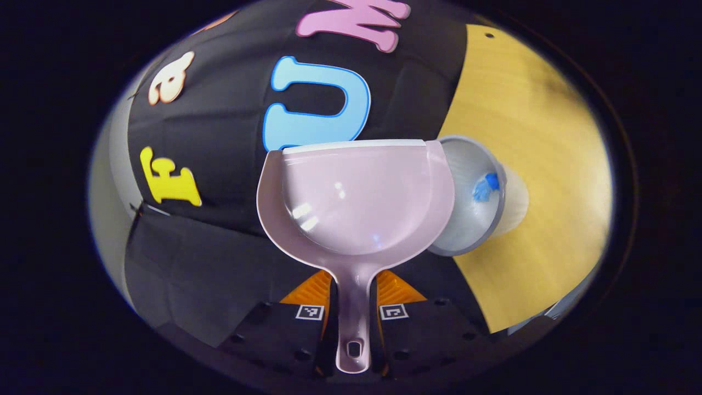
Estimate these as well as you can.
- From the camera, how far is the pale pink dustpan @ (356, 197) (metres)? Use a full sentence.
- Looking through the camera, the pale pink dustpan @ (356, 197) is about 0.151 metres away.
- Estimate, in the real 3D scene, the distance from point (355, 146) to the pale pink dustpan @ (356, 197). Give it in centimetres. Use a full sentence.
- The 3D distance between point (355, 146) and the pale pink dustpan @ (356, 197) comes to 5.2 centimetres.
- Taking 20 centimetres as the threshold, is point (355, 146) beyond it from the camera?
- no
